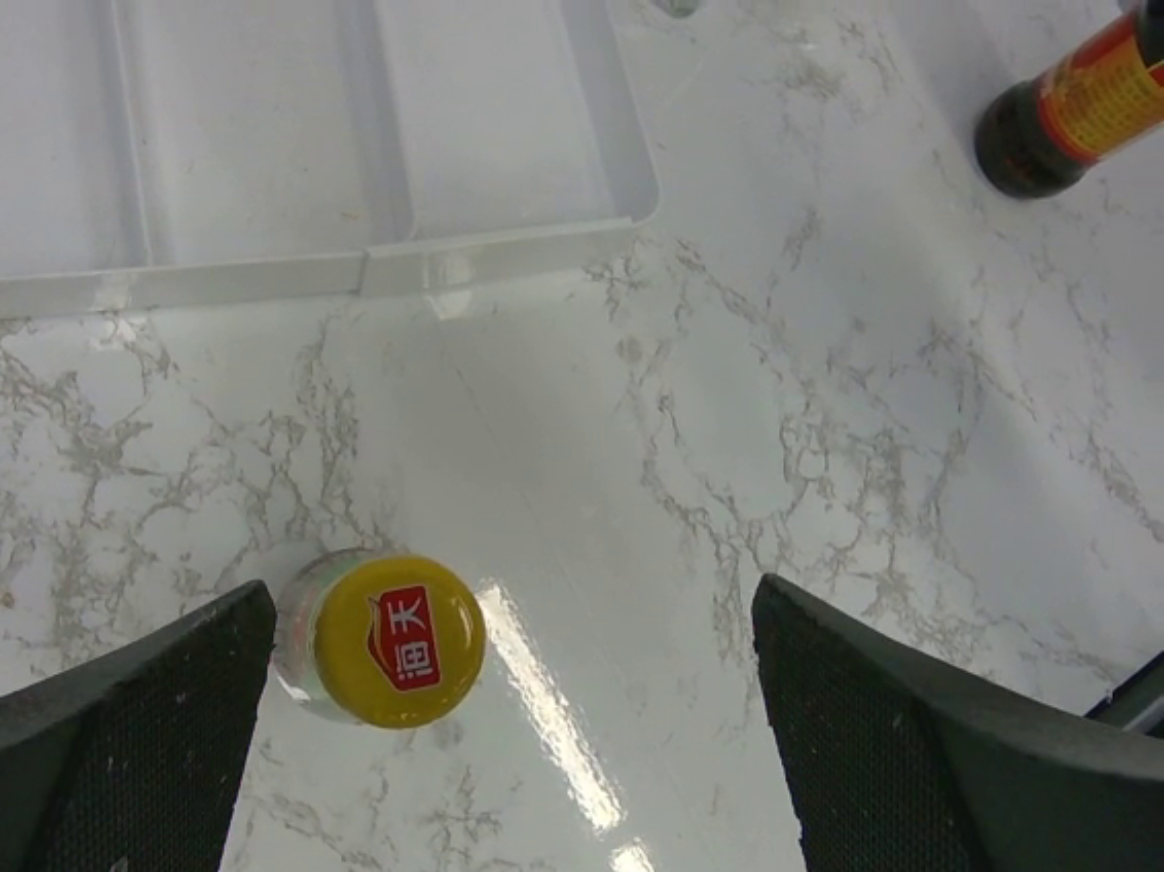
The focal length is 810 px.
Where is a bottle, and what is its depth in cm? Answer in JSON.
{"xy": [1066, 118], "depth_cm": 41.5}
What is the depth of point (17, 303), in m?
0.301
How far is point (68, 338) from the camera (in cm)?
32.0
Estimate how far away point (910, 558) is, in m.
0.412
